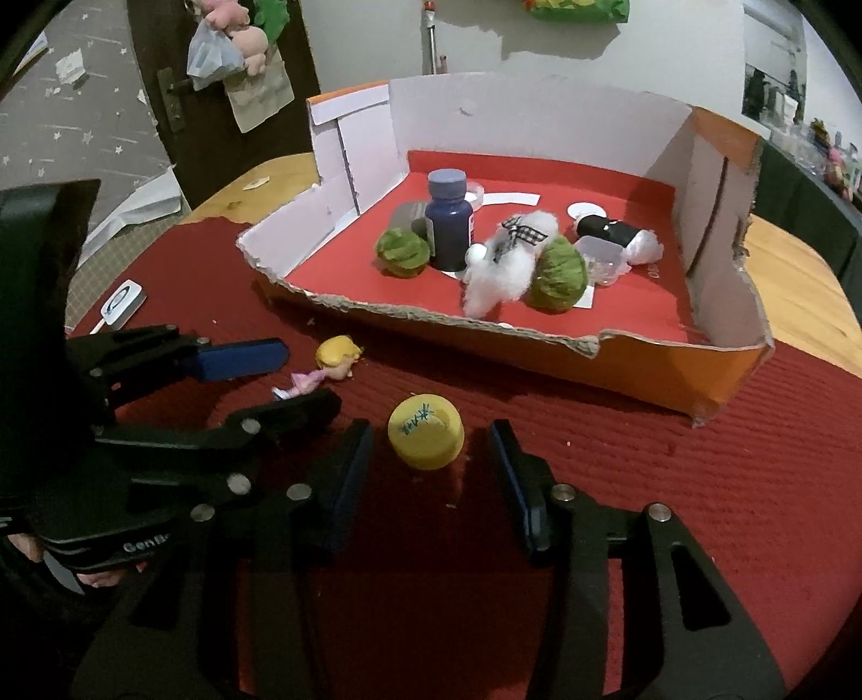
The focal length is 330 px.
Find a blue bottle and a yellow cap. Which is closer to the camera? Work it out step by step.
Blue bottle: pixel (447, 215), depth: about 17.2 cm
Yellow cap: pixel (426, 428), depth: about 12.5 cm
Depths: 12.5 < 17.2
Answer: yellow cap
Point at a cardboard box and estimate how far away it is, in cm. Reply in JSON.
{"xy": [678, 334], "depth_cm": 13.4}
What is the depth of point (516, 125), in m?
0.237
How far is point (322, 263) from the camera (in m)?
0.223
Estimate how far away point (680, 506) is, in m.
0.094
